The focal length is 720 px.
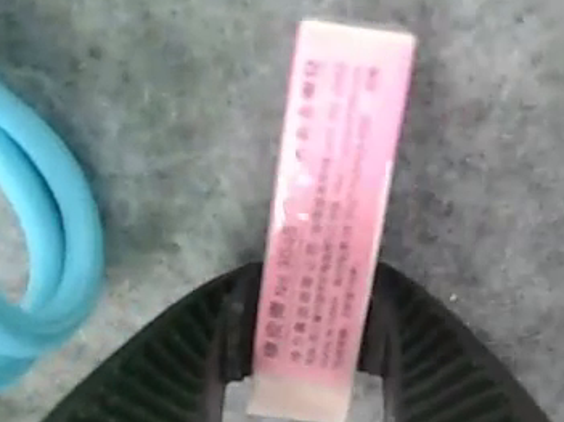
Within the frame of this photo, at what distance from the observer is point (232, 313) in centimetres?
11.1

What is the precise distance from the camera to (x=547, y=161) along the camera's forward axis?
0.370 feet

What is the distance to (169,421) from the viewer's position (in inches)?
3.65

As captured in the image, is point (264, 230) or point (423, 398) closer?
point (423, 398)

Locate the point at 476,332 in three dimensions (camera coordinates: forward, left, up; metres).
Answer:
(0.123, -0.033, -0.021)

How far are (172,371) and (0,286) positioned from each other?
0.04m

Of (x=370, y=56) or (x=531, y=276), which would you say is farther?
(x=531, y=276)

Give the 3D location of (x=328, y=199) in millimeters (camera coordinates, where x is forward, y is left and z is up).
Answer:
(102, -7, 2)

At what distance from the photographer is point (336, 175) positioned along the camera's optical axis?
10.1 centimetres

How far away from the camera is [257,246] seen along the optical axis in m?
0.12

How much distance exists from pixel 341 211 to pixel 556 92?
4.0cm

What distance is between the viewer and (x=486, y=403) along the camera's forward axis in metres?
0.10

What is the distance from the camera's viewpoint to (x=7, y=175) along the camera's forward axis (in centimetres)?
11.0

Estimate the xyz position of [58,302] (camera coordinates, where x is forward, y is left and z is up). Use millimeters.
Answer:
(113, 33, -14)

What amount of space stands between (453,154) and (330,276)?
0.093ft

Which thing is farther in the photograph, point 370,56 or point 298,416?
point 298,416

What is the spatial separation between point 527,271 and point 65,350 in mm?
79

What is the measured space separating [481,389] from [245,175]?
0.05 meters

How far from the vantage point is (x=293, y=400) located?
0.11 m

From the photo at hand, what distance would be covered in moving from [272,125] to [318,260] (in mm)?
23

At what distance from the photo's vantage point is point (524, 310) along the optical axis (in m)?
0.12
